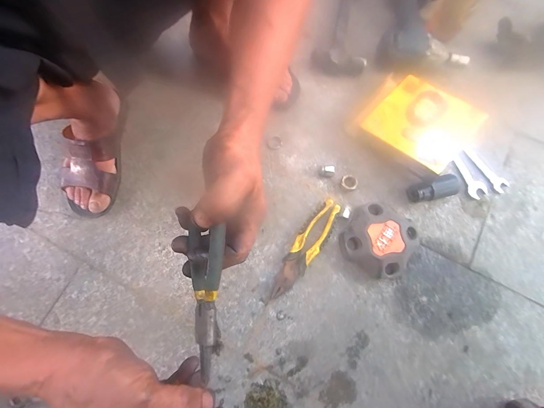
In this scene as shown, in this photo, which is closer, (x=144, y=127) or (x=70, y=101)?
(x=70, y=101)

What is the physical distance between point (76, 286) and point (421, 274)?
1.958 feet

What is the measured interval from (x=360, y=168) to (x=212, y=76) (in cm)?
35.3

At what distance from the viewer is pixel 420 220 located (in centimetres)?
46.7

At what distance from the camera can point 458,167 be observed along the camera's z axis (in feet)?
1.624

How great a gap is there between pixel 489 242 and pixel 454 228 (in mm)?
62

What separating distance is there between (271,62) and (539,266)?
56.6 cm

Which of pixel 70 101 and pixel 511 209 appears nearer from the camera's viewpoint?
pixel 70 101

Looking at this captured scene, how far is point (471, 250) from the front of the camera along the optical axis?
453mm

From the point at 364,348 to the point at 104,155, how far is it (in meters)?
0.544

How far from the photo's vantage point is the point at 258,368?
406mm

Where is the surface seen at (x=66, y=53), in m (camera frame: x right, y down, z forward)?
(-0.235, -0.172, 0.287)

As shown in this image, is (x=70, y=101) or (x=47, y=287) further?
(x=47, y=287)

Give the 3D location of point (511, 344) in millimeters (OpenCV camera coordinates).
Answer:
(392, 230, 413)

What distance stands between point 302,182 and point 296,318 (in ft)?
0.781

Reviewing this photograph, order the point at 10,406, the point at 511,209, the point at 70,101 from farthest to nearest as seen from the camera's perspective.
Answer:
the point at 511,209, the point at 10,406, the point at 70,101

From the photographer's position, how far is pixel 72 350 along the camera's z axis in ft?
0.612

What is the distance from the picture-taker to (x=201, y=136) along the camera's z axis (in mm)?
501

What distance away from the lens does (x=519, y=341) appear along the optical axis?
413 mm

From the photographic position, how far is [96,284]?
1.413ft

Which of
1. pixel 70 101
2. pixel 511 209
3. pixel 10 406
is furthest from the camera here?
pixel 511 209

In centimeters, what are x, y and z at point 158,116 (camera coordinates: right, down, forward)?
(-23.1, -17.8, 51.2)

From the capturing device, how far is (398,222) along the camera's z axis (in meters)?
0.427
